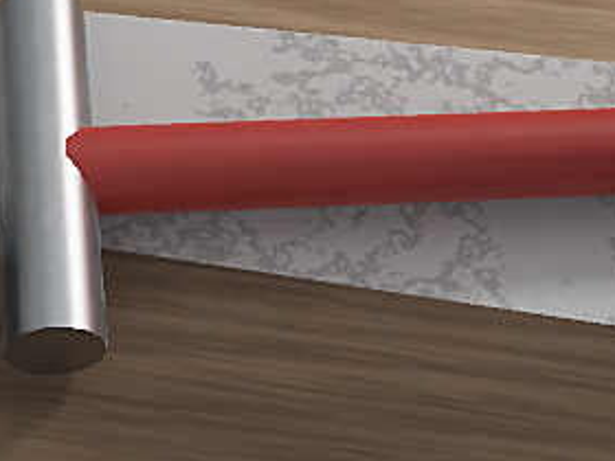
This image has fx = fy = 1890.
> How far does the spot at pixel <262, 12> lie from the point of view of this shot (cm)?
~136.1 centimeters
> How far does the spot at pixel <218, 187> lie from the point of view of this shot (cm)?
~51.0 centimeters
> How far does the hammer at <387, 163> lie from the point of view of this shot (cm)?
~51.6 centimeters
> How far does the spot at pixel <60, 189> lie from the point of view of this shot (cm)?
~49.6 centimeters
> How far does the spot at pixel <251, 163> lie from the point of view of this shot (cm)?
~51.0 centimeters
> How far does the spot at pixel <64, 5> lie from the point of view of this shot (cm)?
~53.0 centimeters
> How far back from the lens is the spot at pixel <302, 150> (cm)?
~51.3 centimeters
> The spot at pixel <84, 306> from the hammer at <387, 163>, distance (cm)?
~9.4 centimeters
